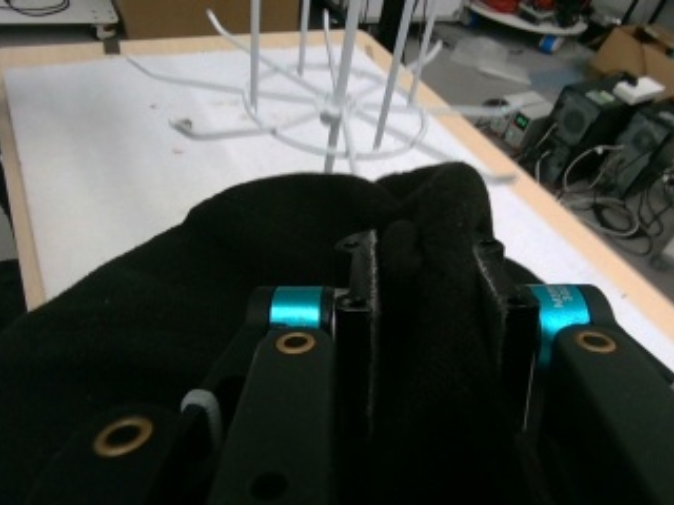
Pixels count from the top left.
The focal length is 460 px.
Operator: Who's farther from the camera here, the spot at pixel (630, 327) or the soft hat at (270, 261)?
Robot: The spot at pixel (630, 327) is deeper.
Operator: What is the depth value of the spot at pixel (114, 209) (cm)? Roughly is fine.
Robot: Close to 45 cm.
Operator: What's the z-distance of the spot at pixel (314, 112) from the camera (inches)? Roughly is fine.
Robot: 24 in, roughly.
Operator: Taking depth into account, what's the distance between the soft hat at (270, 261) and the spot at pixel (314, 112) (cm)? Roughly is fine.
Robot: About 49 cm, straight-line.
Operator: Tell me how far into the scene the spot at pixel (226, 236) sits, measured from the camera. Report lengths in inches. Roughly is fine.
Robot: It's about 7 in away.
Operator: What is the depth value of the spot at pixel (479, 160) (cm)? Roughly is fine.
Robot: Somewhere near 61 cm.
